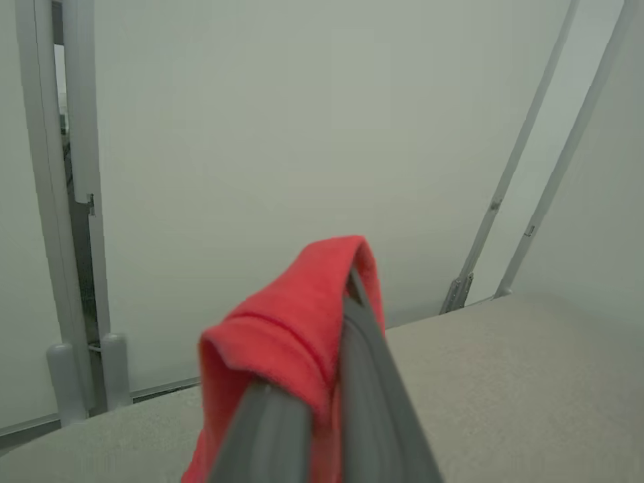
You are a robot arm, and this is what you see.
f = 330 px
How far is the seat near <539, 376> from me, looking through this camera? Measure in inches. approximately 21.2 in
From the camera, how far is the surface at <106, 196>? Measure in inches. approximately 17.9 in
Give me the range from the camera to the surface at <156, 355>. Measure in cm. approximately 60.6 cm
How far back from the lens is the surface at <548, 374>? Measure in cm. approximately 54.7 cm
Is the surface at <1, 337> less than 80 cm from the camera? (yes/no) yes
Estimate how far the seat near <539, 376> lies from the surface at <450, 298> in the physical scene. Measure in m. approximately 0.498 m
